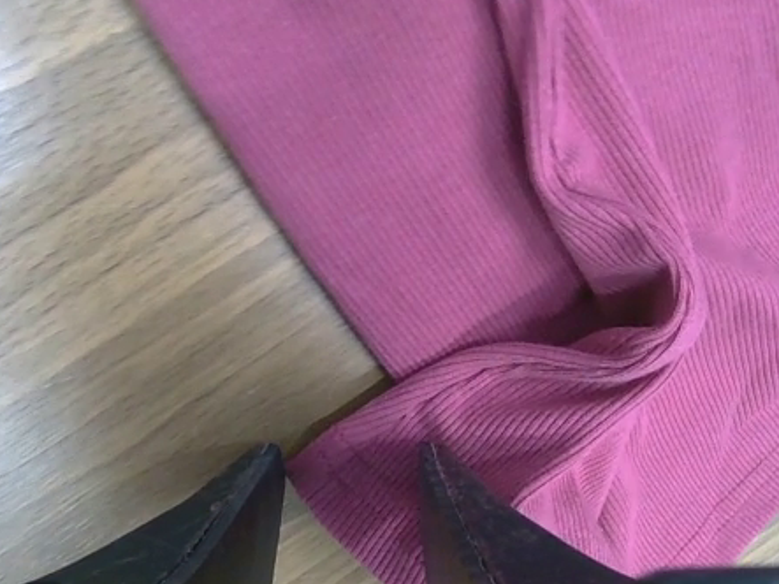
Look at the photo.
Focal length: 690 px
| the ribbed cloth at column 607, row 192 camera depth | 0.14 meters |
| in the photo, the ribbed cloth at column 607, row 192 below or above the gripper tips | above |
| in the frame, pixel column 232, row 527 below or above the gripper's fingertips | below |
